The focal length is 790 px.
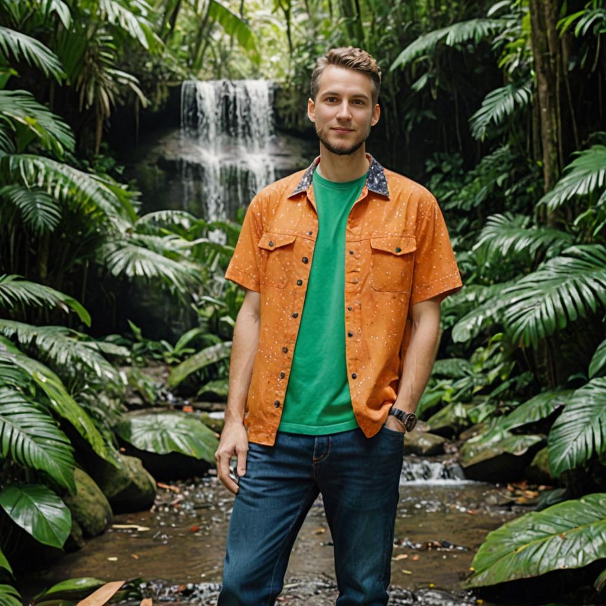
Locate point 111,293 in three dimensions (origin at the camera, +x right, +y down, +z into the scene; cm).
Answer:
(-227, -12, 933)

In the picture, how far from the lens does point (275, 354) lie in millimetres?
2178

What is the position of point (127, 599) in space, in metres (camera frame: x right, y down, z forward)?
(-0.86, 1.45, 3.87)

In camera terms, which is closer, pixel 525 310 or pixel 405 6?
pixel 525 310

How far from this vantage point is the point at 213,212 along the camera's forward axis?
12.2 metres

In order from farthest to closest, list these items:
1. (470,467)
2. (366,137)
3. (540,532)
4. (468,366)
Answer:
(468,366), (470,467), (540,532), (366,137)

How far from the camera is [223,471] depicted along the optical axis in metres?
2.15

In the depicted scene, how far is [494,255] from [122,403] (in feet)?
13.6

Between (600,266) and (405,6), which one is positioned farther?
(405,6)

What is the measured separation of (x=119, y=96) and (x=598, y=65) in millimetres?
7556

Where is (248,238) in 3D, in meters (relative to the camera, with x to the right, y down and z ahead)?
(-0.16, -0.19, 2.33)

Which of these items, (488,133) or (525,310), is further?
(488,133)

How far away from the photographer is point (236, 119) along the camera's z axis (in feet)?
41.0

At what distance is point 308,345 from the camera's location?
217 cm

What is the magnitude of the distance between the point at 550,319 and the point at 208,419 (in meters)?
4.27

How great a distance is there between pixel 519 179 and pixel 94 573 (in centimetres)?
655

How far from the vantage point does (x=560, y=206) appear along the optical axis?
568 cm

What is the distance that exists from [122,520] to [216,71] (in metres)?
10.5

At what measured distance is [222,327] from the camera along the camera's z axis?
34.4 feet

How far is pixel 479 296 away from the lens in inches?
278

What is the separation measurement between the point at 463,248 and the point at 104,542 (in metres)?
6.58

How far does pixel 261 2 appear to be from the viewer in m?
16.2

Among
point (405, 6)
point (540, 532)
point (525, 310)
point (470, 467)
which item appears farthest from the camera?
point (405, 6)
